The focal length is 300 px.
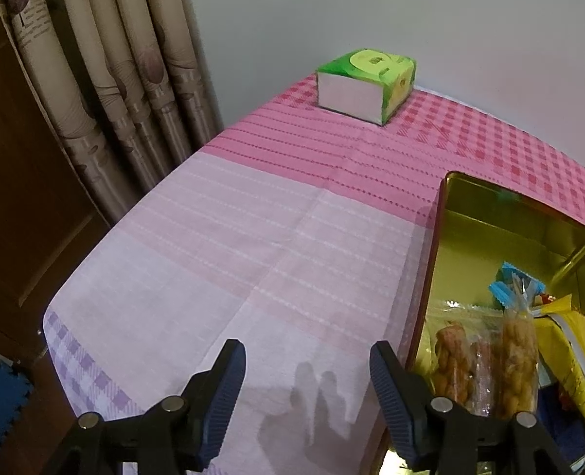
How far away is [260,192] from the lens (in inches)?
11.14

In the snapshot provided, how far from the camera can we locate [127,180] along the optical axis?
680 millimetres

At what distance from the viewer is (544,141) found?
0.33 meters

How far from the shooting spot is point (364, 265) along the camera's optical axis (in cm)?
22.4

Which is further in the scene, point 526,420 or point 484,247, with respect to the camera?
point 484,247

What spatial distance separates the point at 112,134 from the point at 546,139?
0.87 metres

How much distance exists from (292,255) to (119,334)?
155mm

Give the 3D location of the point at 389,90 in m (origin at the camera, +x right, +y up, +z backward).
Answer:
(0.112, 0.177, -0.312)

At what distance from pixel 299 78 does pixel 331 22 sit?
15.3 centimetres

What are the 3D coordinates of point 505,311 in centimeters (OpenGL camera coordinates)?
(12.2, -4.0, -13.5)

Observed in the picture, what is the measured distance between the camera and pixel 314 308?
0.676 ft

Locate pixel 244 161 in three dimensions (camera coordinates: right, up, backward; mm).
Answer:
(-52, 84, -317)

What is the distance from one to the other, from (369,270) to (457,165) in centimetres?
18.4

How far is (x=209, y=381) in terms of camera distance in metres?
0.08

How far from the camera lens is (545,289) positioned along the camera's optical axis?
173mm

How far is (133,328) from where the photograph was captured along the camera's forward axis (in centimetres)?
20.4

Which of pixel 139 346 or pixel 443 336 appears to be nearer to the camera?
pixel 443 336

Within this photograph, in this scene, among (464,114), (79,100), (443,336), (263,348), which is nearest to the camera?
(443,336)

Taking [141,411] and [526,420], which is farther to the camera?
[141,411]

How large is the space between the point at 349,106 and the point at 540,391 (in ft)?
1.17

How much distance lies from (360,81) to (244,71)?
0.42 meters

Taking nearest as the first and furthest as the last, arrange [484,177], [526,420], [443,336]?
[526,420] < [443,336] < [484,177]

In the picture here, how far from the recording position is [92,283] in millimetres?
234
